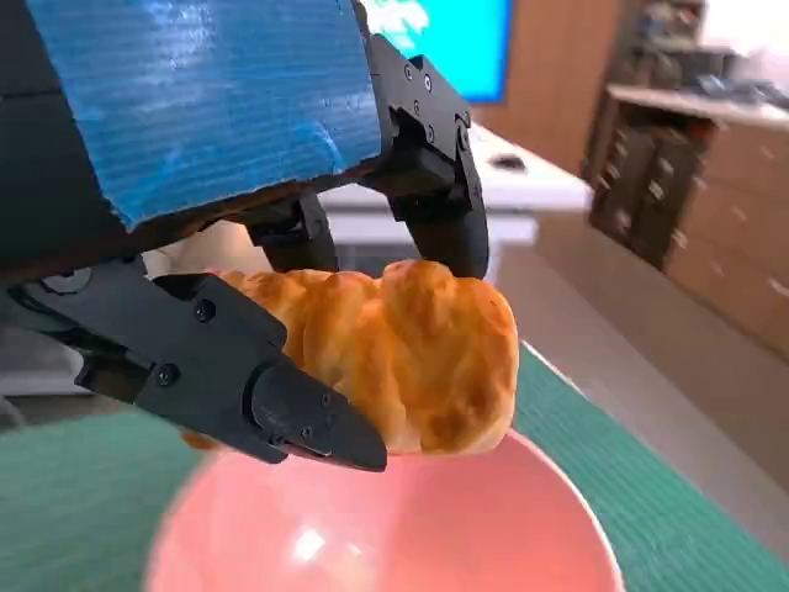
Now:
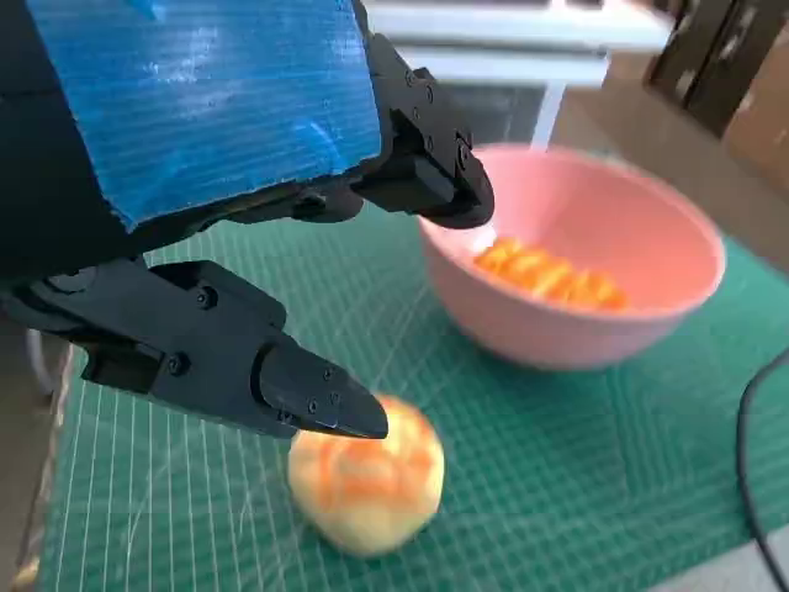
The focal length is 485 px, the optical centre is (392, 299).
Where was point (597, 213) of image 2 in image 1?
[478, 470]
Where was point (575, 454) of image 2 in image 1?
out of view
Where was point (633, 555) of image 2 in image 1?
out of view
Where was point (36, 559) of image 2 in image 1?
out of view
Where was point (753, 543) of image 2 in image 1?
out of view
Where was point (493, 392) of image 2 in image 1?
out of view
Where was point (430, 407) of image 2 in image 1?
out of view
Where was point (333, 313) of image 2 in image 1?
out of view
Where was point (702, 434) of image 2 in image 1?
out of view
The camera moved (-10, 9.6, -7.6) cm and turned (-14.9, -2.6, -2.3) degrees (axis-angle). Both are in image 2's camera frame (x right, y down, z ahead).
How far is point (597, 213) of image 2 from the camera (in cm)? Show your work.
In image 1: (478, 470)
Lens distortion: small
Without the rotation = (478, 470) rotated by (14.9, 2.6, 2.3) degrees = (491, 342)
Disparity in y = 342 - 213 = 129 px
Pixels from centre = 342 - 299 = 43 px
Depth = (focal length × move down - pixels from centre × move ahead) / disparity = (485 × 9.6 - 43 × (-7.6)) / 129 = (4656 - (-326.8)) / 129 = 4982.8 / 129 = 38.6 cm
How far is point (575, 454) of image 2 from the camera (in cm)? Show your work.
In image 1: out of view, so can't triangulate
Depth by eye ≈ 28.7 cm
